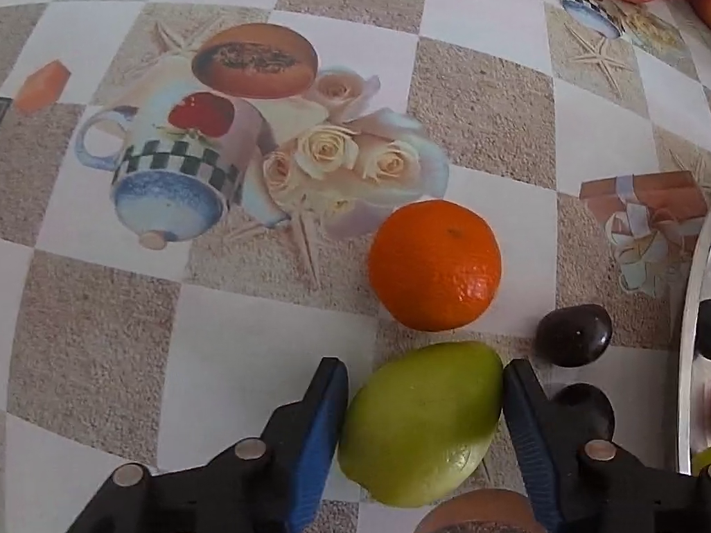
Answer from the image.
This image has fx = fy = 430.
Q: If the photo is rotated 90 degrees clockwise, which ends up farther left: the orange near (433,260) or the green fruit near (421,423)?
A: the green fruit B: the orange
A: A
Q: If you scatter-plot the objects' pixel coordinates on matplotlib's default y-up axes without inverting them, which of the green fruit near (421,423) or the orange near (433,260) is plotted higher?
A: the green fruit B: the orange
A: A
